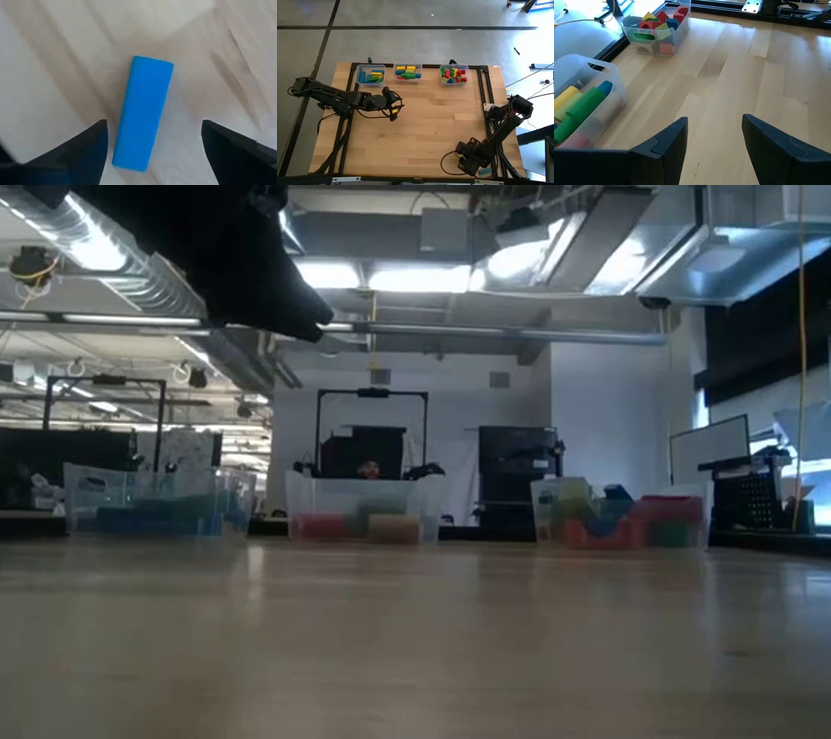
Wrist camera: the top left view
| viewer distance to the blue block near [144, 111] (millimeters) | 103 |
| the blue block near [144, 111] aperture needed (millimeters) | 23 |
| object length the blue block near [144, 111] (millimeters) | 69 |
